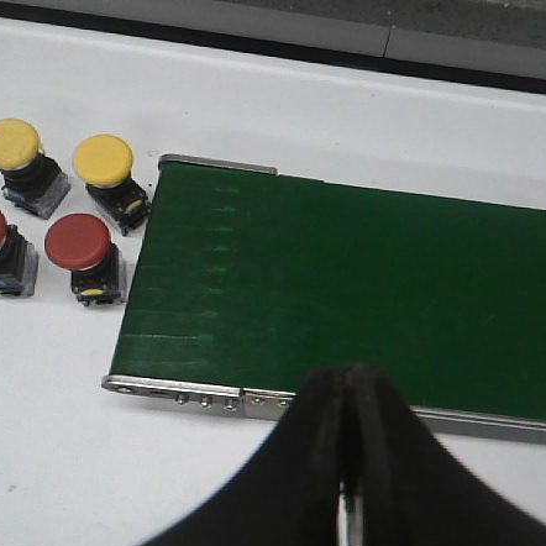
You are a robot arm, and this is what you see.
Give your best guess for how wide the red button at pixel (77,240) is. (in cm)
3.8 centimeters
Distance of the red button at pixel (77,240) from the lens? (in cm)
37.2 centimeters
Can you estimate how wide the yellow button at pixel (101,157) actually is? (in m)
0.036 meters
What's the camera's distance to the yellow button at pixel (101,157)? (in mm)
397 millimeters
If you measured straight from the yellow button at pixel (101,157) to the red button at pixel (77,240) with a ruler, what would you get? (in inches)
2.4 inches
